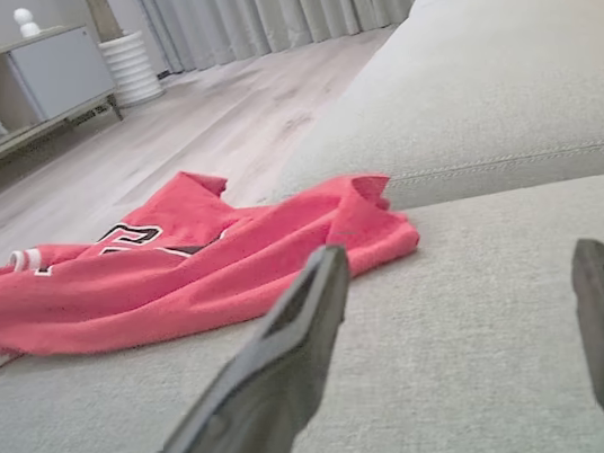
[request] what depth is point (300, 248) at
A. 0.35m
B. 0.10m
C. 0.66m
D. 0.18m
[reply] A
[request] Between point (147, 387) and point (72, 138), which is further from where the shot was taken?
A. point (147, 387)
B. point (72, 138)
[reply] B
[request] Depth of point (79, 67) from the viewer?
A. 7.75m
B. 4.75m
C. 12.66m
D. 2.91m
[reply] D
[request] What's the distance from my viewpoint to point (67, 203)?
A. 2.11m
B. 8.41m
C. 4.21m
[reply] A
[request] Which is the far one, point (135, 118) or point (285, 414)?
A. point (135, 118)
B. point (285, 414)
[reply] A
